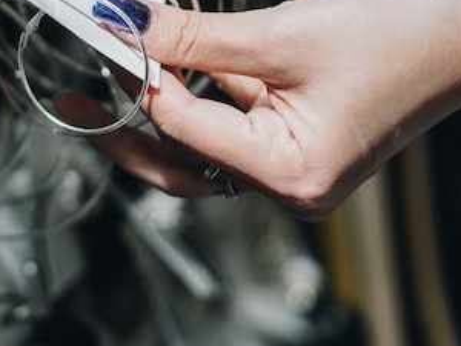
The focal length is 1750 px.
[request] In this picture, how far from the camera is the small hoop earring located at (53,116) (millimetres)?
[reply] 636 millimetres
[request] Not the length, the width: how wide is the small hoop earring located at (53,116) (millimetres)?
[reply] 49 millimetres
